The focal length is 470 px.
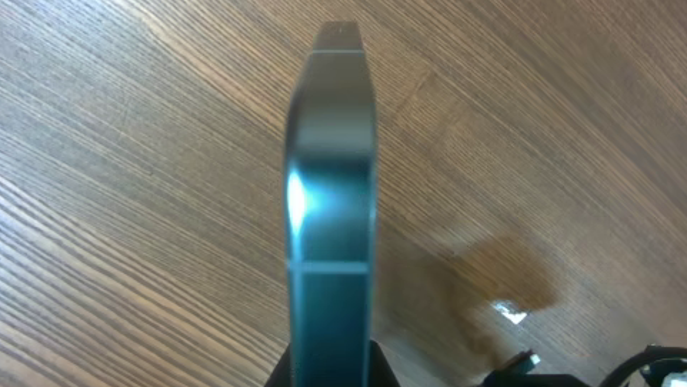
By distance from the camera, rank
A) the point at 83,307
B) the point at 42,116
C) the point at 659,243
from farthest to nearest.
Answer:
the point at 659,243
the point at 83,307
the point at 42,116

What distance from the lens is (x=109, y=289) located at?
30.7cm

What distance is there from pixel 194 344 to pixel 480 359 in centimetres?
22.7

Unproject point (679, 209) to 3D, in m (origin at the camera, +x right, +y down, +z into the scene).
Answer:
(0.283, 0.013, 0.392)

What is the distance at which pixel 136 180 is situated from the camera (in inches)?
11.73

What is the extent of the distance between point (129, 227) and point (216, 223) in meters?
0.056

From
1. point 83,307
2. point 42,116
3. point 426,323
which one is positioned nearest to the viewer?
point 42,116

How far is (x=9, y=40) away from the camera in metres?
0.269

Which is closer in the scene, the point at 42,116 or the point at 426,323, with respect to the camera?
the point at 42,116

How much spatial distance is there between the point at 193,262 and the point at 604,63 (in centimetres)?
33.5

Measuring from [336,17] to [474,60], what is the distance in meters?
0.103

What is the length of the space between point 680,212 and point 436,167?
0.745 feet

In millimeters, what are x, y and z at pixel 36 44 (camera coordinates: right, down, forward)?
(-183, -89, 272)

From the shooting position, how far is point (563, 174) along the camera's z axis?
0.362 metres

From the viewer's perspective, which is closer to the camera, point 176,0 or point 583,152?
point 176,0

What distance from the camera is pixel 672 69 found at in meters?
0.365

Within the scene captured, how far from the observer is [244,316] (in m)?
0.330

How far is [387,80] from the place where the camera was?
0.320 meters

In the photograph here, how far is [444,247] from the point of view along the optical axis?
35.3cm

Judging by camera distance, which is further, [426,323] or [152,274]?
[426,323]

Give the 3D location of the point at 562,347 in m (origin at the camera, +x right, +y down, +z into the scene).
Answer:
(0.186, 0.132, 0.394)

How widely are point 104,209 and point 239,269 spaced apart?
9.6cm

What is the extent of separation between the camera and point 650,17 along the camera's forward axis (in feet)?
1.157
